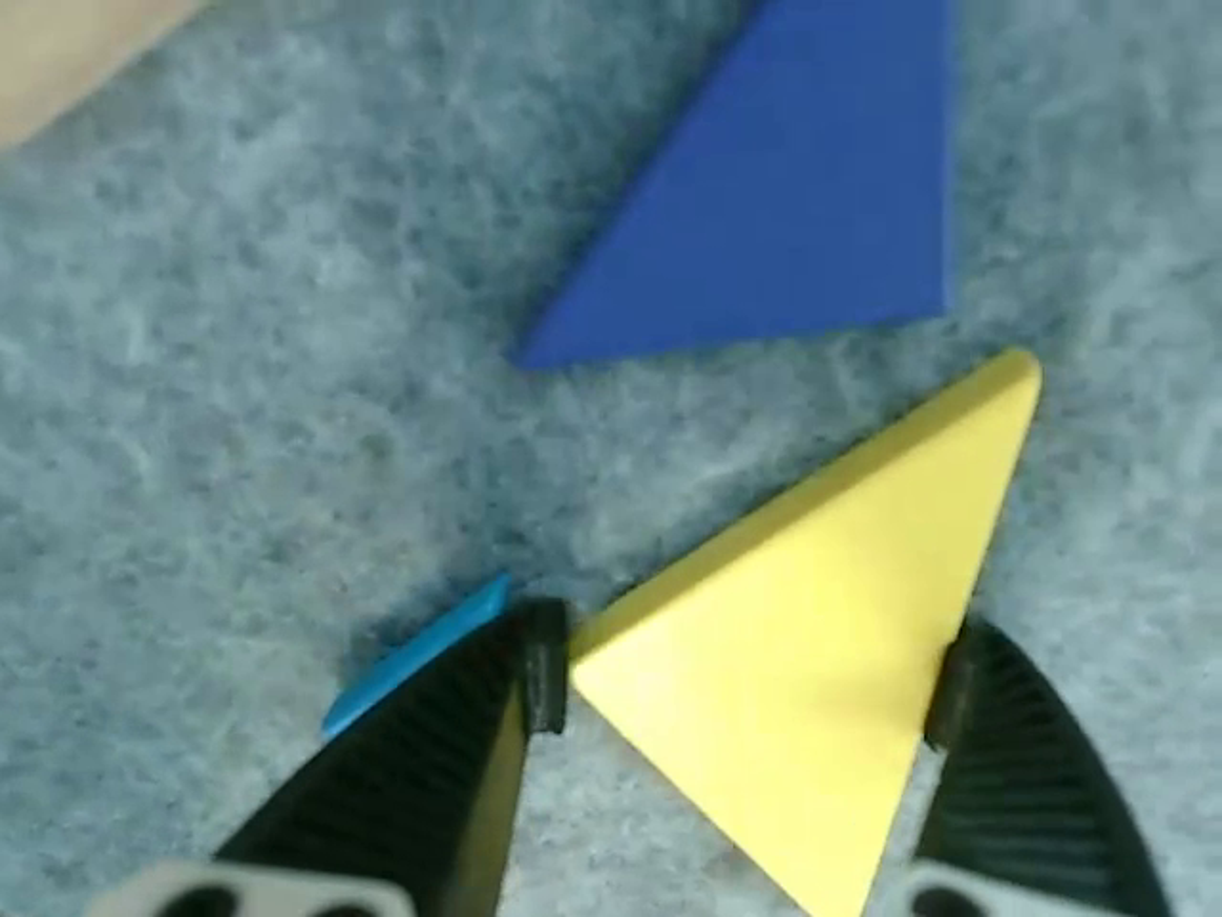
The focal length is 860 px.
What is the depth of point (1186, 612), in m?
0.111
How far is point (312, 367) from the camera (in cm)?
10.5
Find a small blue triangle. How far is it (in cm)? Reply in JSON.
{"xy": [482, 606], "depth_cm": 11.4}
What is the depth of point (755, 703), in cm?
11.2
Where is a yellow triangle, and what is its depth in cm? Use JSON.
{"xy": [766, 669], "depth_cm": 11.0}
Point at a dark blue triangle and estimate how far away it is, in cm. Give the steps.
Pixel: (787, 214)
Endpoints: (734, 46), (734, 339)
Apparent size = 339 - 46 = 293 px
Physical size ≈ 2.7 cm
Depth = focal length · physical size / apparent size = 860 · 2.7 / 293 = 7.9 cm
